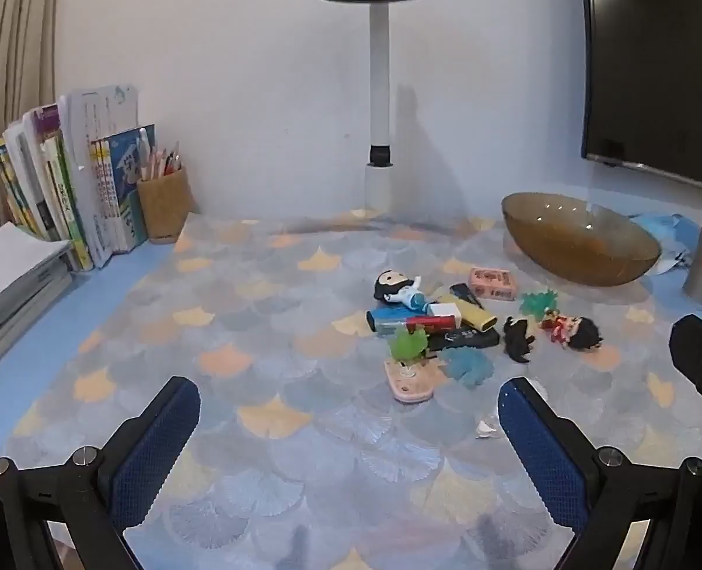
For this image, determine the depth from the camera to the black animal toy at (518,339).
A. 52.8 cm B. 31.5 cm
B
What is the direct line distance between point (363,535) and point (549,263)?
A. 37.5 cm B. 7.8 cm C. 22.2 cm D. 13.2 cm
A
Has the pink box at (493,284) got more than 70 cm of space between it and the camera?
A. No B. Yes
A
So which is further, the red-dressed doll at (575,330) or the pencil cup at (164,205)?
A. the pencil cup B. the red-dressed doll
A
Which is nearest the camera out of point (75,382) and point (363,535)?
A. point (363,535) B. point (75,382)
A
